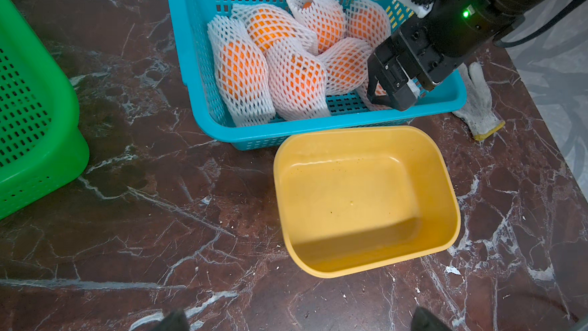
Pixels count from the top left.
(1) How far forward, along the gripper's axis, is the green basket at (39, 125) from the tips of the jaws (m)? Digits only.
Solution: 0.207
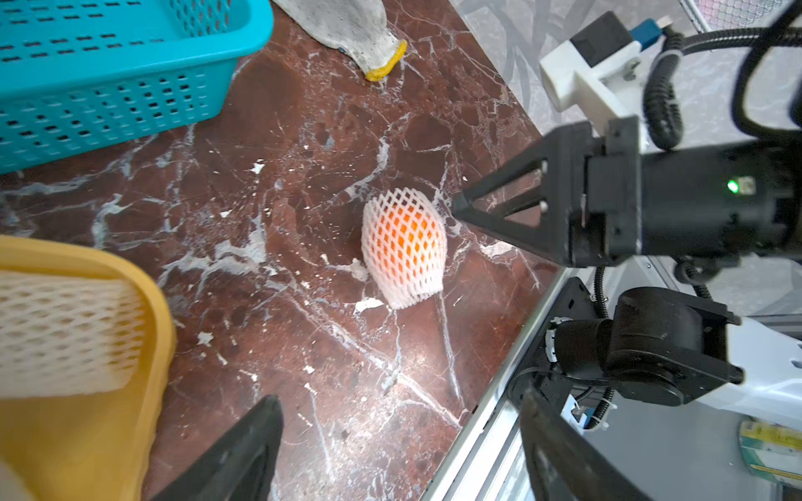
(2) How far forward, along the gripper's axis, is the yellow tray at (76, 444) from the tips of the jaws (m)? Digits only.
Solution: 0.040
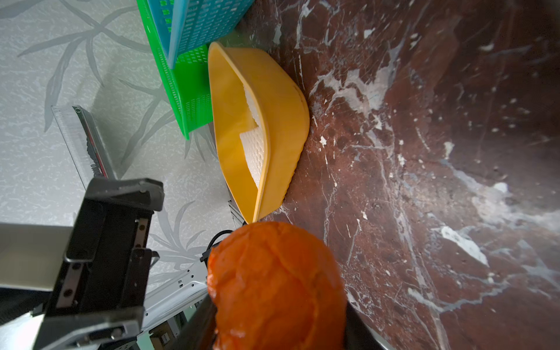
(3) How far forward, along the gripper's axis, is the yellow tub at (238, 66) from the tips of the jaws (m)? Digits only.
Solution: 0.149
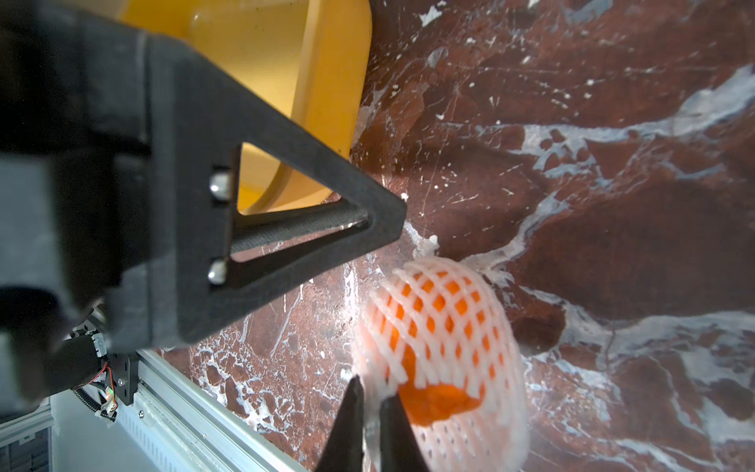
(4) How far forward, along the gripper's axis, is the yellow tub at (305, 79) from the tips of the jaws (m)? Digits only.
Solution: 0.068
